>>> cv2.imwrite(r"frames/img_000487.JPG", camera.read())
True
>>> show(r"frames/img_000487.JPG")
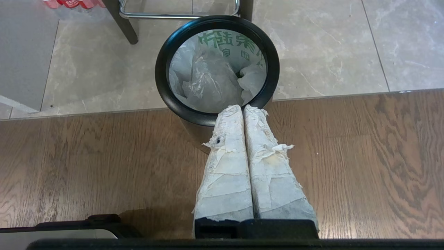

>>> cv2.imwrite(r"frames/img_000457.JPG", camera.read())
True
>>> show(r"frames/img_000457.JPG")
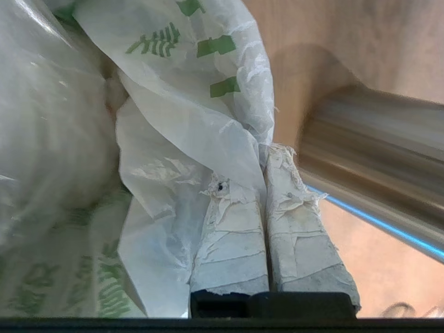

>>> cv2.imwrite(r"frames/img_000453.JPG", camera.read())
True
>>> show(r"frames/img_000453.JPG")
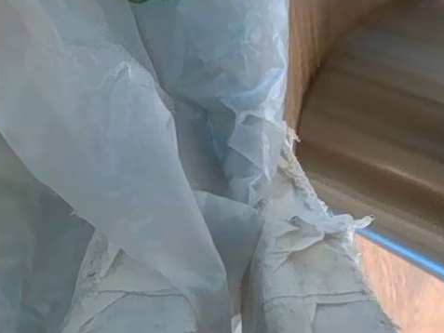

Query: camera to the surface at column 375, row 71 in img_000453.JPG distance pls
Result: The estimated depth of the surface at column 375, row 71 in img_000453.JPG from the camera is 50.2 cm.
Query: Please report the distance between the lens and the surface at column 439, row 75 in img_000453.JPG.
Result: The z-distance from the camera to the surface at column 439, row 75 in img_000453.JPG is 47.6 cm.
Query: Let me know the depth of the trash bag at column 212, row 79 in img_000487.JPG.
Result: In camera coordinates, the trash bag at column 212, row 79 in img_000487.JPG has a depth of 43.4 cm.
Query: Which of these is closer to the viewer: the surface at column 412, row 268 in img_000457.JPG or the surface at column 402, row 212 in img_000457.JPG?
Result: In the depth comparison of the surface at column 412, row 268 in img_000457.JPG and the surface at column 402, row 212 in img_000457.JPG, the closer one is the surface at column 402, row 212 in img_000457.JPG.
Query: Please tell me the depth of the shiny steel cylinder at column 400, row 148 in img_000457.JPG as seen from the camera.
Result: The depth of the shiny steel cylinder at column 400, row 148 in img_000457.JPG is 42.2 cm.
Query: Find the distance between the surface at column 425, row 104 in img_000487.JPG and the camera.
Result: The surface at column 425, row 104 in img_000487.JPG appears at a camera distance of 65.9 cm.
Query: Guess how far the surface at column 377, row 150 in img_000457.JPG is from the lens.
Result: The surface at column 377, row 150 in img_000457.JPG lies at roughly 44.5 cm from the camera.
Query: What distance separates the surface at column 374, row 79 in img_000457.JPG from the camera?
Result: From where the picture was taken, the surface at column 374, row 79 in img_000457.JPG is about 55.3 cm away.
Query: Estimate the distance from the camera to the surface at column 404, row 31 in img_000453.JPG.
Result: The surface at column 404, row 31 in img_000453.JPG is at a depth of 50.9 cm.
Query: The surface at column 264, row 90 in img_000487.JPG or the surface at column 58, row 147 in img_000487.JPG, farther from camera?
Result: Between the surface at column 264, row 90 in img_000487.JPG and the surface at column 58, row 147 in img_000487.JPG, the object deeper in the scene is the surface at column 58, row 147 in img_000487.JPG.
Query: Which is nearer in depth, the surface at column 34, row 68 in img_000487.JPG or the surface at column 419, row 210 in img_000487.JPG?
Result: When the surface at column 34, row 68 in img_000487.JPG and the surface at column 419, row 210 in img_000487.JPG are compared by distance to the camera, the closer is the surface at column 419, row 210 in img_000487.JPG.
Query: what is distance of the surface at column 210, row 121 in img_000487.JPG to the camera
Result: From the lens, the surface at column 210, row 121 in img_000487.JPG is about 34.5 cm away.
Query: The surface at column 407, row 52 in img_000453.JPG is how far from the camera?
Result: The camera is separated from the surface at column 407, row 52 in img_000453.JPG by 49.7 cm.
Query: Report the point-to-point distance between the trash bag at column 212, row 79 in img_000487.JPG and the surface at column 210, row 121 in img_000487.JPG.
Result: The 3D distance between the trash bag at column 212, row 79 in img_000487.JPG and the surface at column 210, row 121 in img_000487.JPG comes to 12.1 cm.
